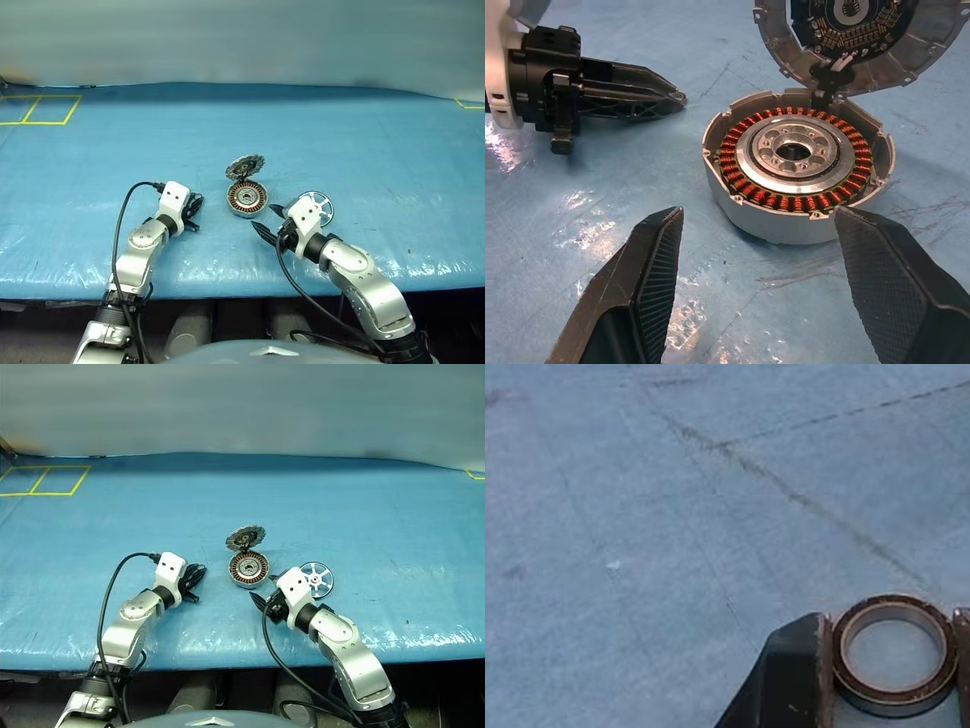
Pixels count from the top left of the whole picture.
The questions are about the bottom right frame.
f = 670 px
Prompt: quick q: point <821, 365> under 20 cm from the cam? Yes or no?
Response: Yes

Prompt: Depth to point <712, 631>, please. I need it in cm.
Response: Around 10.9 cm

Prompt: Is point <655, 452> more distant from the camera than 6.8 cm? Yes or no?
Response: Yes

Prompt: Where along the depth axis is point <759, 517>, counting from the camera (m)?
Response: Around 0.123 m

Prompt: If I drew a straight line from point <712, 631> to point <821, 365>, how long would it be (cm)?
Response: Around 7.4 cm

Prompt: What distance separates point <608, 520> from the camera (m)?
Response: Around 0.130 m

